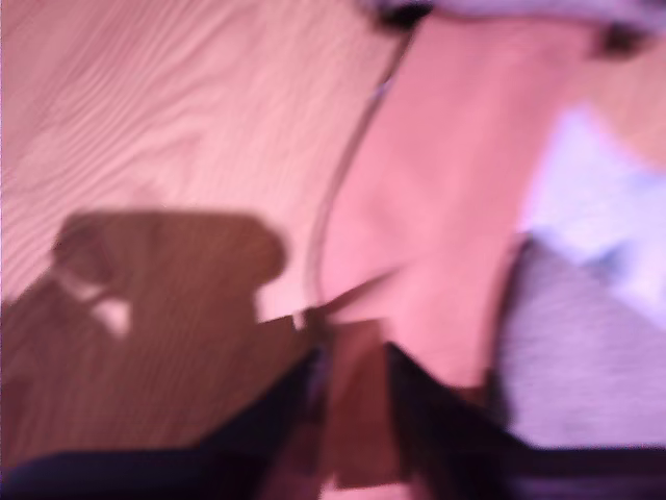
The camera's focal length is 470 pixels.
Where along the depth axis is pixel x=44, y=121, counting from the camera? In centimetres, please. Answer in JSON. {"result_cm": 19.9}
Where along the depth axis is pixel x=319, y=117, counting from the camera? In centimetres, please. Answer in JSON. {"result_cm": 20.3}
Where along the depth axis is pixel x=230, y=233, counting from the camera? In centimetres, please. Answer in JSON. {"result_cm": 19.3}
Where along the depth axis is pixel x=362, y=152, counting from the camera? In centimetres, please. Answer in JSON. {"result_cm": 20.2}
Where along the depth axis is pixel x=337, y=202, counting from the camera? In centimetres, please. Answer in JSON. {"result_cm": 19.7}
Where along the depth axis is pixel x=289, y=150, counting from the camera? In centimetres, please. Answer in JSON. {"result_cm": 20.0}
